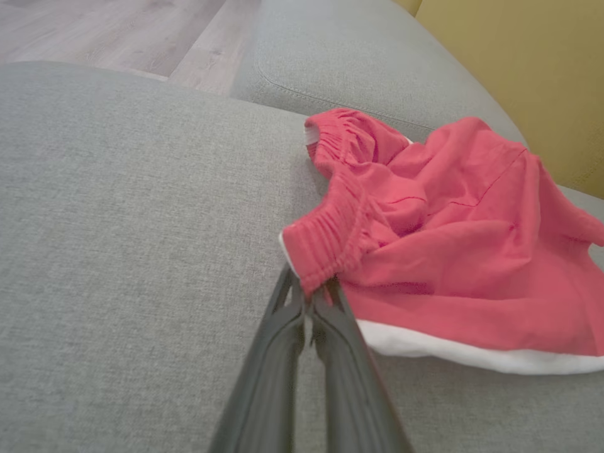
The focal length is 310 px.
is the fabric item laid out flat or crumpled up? crumpled up
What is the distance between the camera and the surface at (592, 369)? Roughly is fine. Approx. 17 cm
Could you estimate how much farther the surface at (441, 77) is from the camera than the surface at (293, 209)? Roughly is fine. Approx. 40 cm
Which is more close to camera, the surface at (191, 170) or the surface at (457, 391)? The surface at (457, 391)
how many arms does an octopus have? an octopus has eight arms.
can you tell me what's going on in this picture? a gripper is holding the edge of a bunched-up pinkish-red garment with a white trim on a grey seat, with something yellow behind it and a bit of wood-look floor in view.
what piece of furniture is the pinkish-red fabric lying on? sofa
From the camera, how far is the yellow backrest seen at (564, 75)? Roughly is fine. Approx. 58 cm
